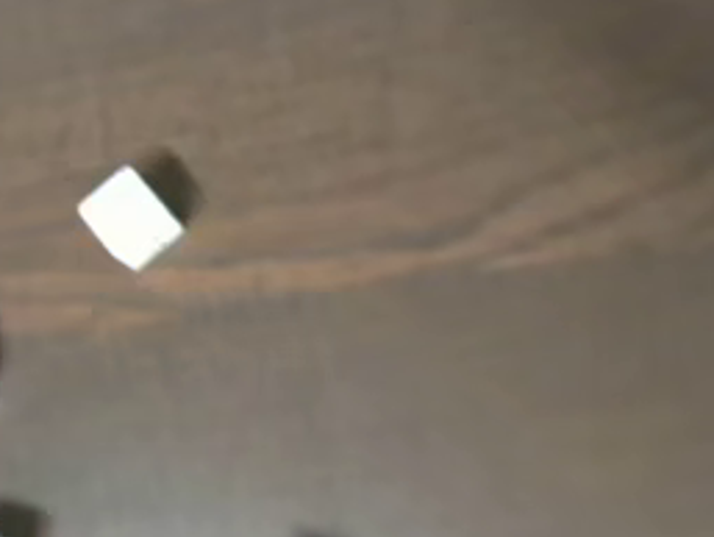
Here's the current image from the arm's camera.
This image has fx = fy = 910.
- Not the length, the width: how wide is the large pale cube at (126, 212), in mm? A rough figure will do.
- about 41 millimetres
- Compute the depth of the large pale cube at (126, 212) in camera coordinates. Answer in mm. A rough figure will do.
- about 403 millimetres
